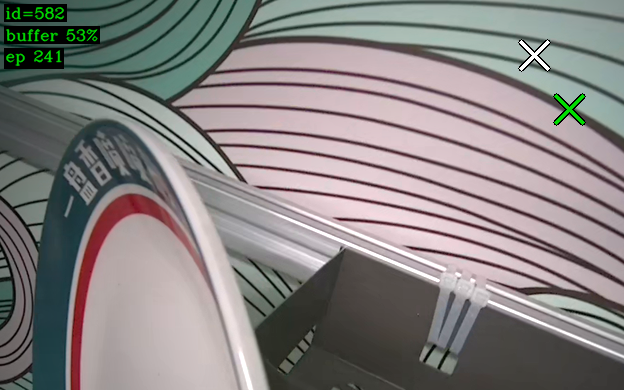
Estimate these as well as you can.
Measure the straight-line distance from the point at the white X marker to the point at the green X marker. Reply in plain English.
The distance from the point at the white X marker to the point at the green X marker is 0.029m.
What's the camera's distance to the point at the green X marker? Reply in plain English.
The z-distance from the camera to the point at the green X marker is 0.240m.
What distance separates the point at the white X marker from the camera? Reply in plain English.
Along the camera's viewing axis, the point at the white X marker is 0.242m out.
